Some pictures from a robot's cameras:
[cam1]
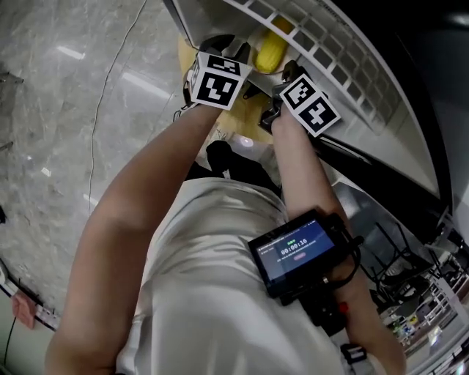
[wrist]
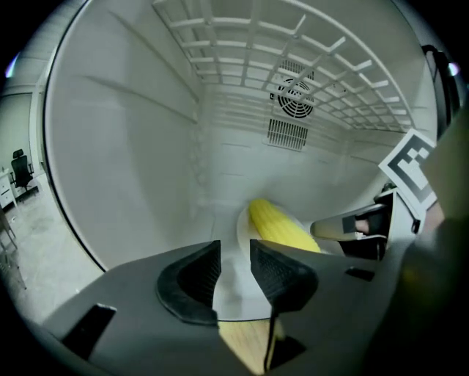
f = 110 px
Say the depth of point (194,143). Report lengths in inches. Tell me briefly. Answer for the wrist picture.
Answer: Looks like 7.0 inches.
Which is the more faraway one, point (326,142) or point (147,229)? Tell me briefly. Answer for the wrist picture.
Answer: My answer is point (326,142).
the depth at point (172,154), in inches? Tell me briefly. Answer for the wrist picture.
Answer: That's 4.5 inches.
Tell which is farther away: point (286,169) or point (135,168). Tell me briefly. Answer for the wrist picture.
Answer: Farther: point (286,169)
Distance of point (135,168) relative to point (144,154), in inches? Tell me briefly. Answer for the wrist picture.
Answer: The distance is about 0.6 inches.
